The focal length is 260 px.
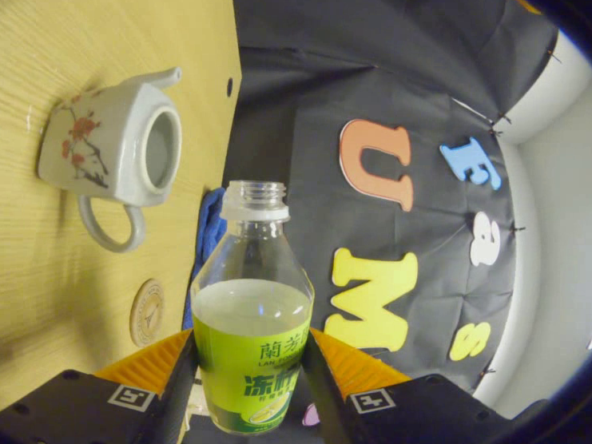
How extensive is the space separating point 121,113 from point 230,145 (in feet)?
2.30

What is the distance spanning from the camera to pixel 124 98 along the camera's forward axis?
7.1 centimetres

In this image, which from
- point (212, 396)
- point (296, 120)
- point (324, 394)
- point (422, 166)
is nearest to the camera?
point (324, 394)

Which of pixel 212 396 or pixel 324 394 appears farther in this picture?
pixel 212 396

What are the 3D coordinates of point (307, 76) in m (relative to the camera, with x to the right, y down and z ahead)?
(0.069, -0.627, 0.832)

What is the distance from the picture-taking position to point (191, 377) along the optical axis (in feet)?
0.34

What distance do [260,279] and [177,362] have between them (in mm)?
62

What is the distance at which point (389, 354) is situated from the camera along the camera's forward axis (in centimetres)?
71.8

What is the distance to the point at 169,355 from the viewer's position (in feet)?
0.32

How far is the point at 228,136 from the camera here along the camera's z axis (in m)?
0.70

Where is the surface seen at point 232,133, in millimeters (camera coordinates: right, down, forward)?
(-188, -312, 733)

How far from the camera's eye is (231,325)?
0.10 m

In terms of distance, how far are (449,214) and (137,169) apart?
1.08m

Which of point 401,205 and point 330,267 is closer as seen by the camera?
point 330,267

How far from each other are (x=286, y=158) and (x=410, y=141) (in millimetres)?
540

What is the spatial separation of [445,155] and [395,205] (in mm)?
447

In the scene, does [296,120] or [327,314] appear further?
[296,120]

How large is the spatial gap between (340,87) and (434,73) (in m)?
0.53

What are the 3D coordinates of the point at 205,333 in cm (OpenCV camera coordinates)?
(-4.1, 6.1, 10.7)

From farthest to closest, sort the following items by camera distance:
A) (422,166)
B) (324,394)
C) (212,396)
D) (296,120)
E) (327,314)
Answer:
(422,166)
(296,120)
(327,314)
(212,396)
(324,394)

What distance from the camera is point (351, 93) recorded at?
2.840 ft

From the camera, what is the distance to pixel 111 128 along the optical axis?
7.0 cm

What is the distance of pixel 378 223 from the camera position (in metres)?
0.80
